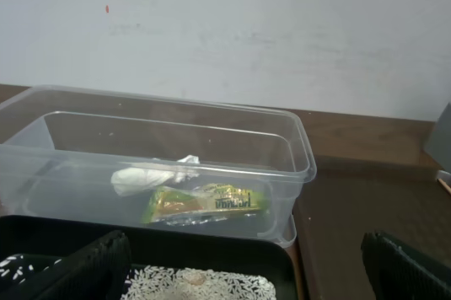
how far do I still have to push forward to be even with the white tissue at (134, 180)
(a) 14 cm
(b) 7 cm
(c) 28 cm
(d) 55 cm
a
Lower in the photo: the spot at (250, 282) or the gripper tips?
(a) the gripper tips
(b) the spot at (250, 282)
b
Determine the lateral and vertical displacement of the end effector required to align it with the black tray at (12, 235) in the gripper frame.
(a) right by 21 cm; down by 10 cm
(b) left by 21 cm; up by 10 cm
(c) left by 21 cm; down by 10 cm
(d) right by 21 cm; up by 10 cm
c
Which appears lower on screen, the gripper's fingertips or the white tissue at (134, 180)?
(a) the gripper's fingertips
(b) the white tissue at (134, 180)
a
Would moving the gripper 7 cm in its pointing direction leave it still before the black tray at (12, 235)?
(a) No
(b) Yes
b
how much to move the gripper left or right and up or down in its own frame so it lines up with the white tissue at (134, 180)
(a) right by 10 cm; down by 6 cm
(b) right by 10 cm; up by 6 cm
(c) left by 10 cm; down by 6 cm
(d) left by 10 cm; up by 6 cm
c
